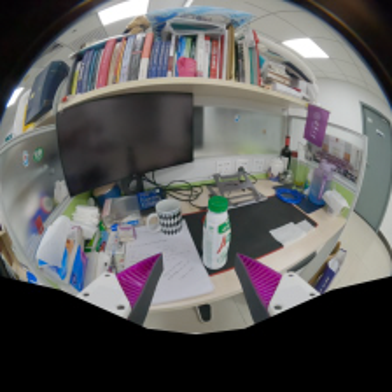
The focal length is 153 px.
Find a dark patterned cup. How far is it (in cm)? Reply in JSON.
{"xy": [168, 217], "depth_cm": 44.7}
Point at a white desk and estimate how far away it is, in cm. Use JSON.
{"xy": [294, 242], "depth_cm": 42.5}
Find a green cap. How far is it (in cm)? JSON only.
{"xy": [217, 205], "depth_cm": 29.9}
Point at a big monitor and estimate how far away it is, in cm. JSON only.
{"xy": [127, 138], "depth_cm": 49.1}
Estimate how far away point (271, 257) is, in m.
0.39
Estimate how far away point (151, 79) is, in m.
0.35
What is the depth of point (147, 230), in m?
0.51
